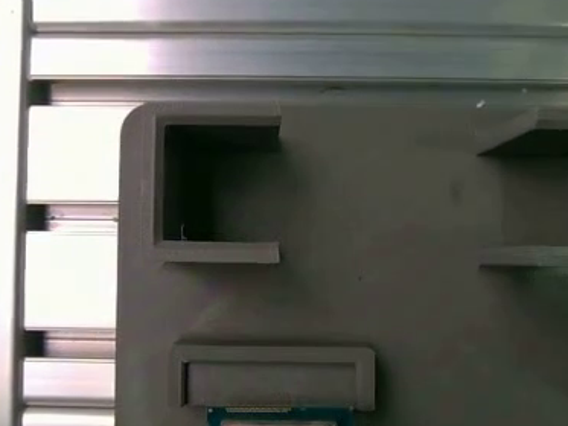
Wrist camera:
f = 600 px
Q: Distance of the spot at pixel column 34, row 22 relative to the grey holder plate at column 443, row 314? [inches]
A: around 6in
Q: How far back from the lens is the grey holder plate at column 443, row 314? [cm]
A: around 18cm
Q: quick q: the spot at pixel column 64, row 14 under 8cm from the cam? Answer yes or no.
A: no
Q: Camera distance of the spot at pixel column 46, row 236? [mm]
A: around 186mm
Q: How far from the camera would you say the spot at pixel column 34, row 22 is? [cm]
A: around 19cm
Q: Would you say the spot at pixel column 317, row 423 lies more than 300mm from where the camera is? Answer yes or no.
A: no
